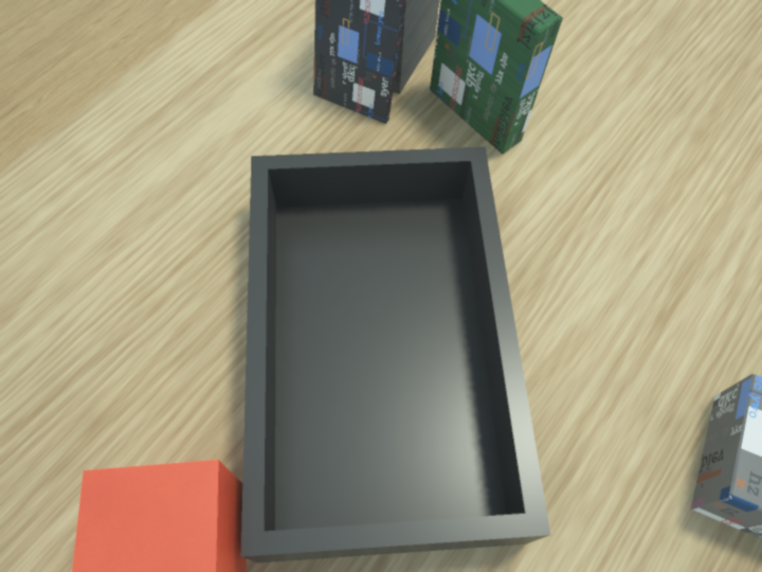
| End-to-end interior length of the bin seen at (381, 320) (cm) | 16 |
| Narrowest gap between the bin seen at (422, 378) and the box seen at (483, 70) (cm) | 3 |
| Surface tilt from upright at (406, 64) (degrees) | 0 |
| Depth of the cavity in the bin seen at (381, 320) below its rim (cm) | 3 |
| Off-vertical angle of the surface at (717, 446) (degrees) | 0 |
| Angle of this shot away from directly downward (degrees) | 26 |
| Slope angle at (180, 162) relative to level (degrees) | 0 |
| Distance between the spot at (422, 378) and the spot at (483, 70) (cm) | 16 |
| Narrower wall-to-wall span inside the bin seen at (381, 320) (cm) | 9 |
